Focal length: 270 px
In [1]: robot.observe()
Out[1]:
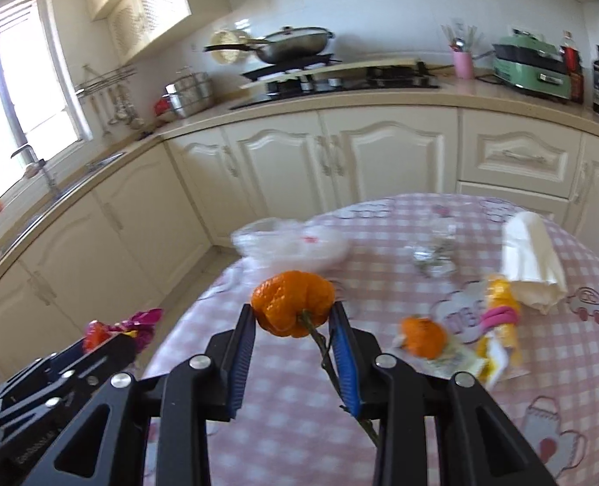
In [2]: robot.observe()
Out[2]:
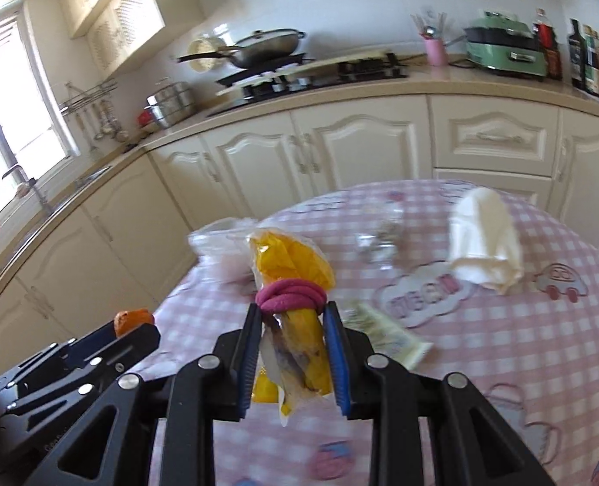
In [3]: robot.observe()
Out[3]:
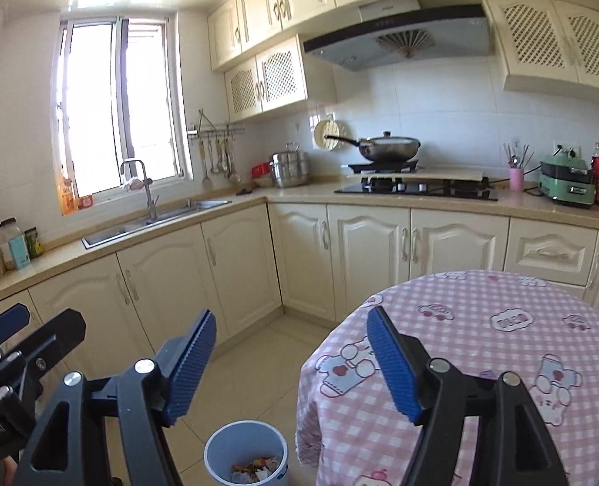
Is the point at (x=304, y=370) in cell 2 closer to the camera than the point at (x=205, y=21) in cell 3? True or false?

True

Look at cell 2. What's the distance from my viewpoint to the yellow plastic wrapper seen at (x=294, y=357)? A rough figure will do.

11 centimeters

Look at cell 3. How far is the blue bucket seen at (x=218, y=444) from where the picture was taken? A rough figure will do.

63 centimeters

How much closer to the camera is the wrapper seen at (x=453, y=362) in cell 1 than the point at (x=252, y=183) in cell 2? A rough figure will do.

86 centimeters

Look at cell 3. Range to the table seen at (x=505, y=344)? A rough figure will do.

30 centimeters

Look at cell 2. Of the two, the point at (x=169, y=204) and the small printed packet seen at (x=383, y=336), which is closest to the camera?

The small printed packet seen at (x=383, y=336)

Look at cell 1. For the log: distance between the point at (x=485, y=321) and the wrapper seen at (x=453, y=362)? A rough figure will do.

4 centimeters

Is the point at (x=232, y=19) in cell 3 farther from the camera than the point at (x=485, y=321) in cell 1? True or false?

True

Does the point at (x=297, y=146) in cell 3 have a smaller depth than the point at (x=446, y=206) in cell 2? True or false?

False

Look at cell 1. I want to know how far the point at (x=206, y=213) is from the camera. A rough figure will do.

135 centimeters

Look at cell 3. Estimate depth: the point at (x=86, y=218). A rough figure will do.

119 centimeters

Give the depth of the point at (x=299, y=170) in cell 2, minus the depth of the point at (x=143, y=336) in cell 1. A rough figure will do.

76 centimeters

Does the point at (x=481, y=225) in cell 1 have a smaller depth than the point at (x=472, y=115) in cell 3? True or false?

True

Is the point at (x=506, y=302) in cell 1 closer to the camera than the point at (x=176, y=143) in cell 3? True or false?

True

